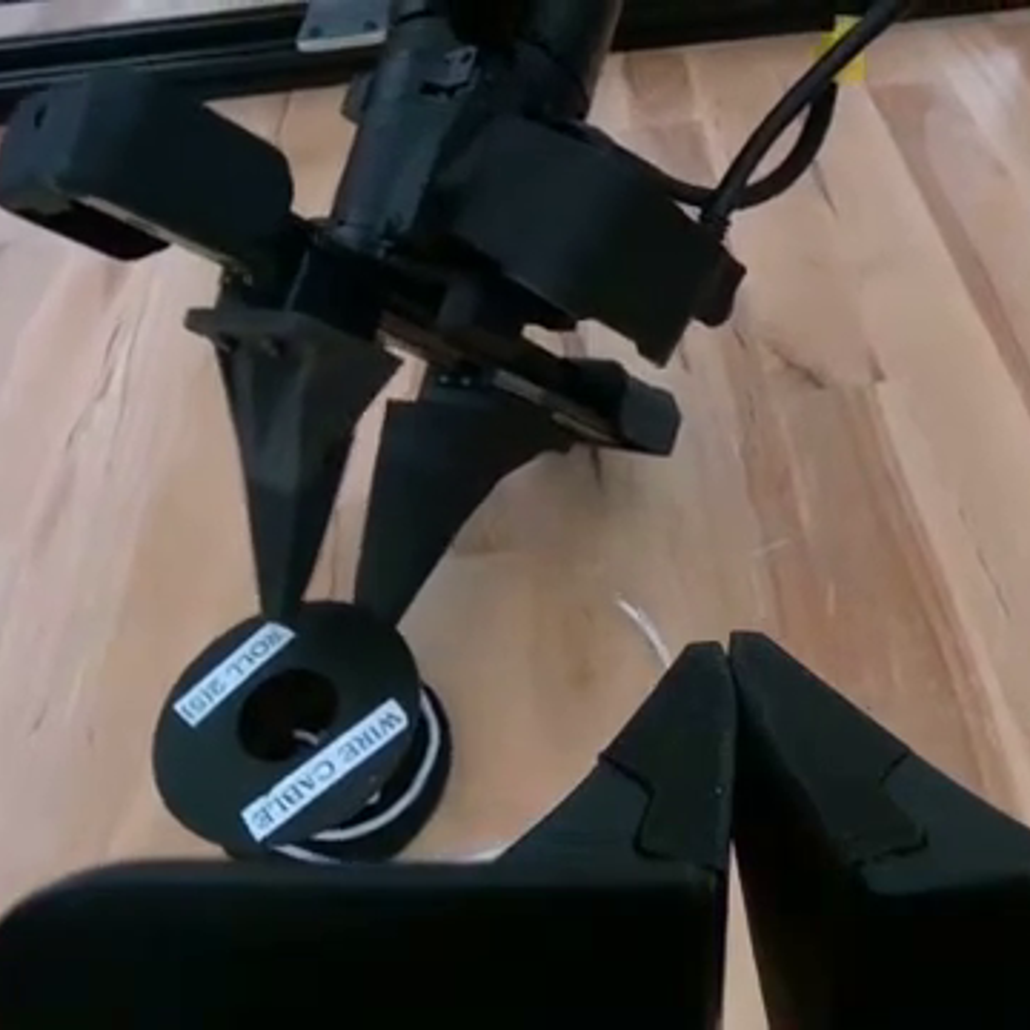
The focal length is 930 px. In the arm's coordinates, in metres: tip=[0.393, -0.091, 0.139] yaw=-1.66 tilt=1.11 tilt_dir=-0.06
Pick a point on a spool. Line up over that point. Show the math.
Spool: at (296, 736)
Spot straight below the gripper: below the image
Error right in the image ≈ -0.108 m
Error up in the image ≈ 0.063 m
Image right, in the arm's axes = (cos(yaw), sin(yaw)) = (cos(-1.66), sin(-1.66)) = (-0.089, -0.996)
Image up, in the arm's axes = (-sin(yaw), cos(yaw)) = (0.996, -0.089)
Move = error right × image right + error up × image up = -0.108 × (-0.089, -0.996) + 0.063 × (0.996, -0.089) = (0.072, 0.102) m
Target = tip + move = (0.393, -0.091) + (0.072, 0.102) = (0.465, 0.011) m
Length of the move = √(0.072² + 0.102²) = 0.125 m
Lined up before moving (within 0.02 m)? 0.125 ≥ 0.02, so no
